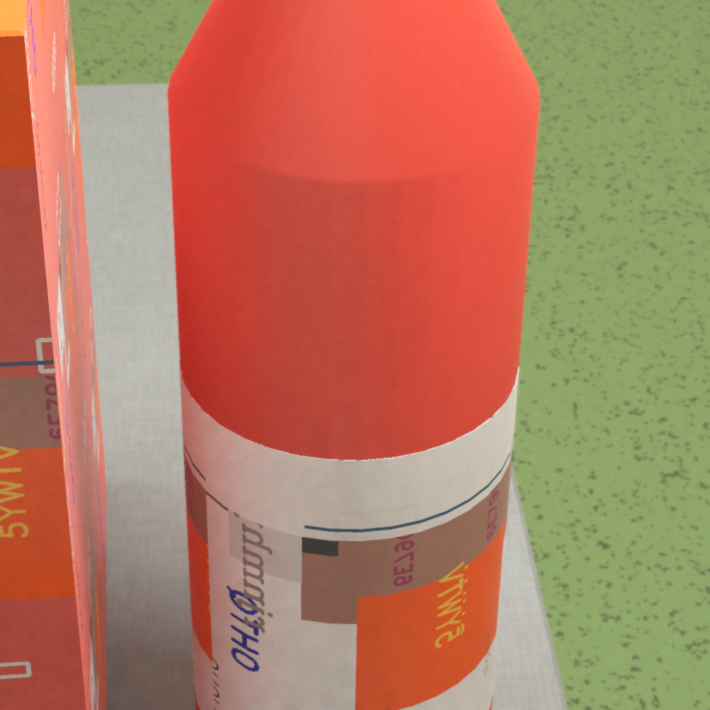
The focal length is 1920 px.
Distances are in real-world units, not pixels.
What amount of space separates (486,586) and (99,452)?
18.8 centimetres

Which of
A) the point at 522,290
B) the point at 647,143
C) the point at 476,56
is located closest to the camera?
the point at 476,56

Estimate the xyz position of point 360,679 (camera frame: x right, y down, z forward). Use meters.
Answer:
(0.001, 0.085, 0.505)

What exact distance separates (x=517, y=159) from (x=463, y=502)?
9.4 centimetres

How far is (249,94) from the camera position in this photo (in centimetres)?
42.3

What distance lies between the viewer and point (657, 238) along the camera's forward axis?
219.4 centimetres

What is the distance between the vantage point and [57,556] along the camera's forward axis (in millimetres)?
453

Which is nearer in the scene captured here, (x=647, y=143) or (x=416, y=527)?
(x=416, y=527)

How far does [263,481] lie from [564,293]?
1.65 metres

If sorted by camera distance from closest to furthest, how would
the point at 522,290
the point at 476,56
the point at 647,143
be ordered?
the point at 476,56 < the point at 522,290 < the point at 647,143

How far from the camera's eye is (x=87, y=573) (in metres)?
0.53

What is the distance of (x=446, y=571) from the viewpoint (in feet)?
1.62

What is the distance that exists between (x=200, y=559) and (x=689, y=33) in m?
2.24

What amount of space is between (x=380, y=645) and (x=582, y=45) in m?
2.18

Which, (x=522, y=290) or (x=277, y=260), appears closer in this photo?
(x=277, y=260)

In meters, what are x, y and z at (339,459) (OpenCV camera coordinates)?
(-0.004, 0.025, 0.463)

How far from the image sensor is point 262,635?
1.654 feet

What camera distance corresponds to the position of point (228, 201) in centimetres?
43.3

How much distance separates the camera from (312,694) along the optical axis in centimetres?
50.9

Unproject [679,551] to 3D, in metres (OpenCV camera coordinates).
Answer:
(0.296, 0.179, 1.749)

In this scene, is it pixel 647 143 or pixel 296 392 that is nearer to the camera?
pixel 296 392

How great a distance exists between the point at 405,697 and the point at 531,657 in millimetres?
124

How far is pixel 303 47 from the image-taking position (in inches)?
16.40
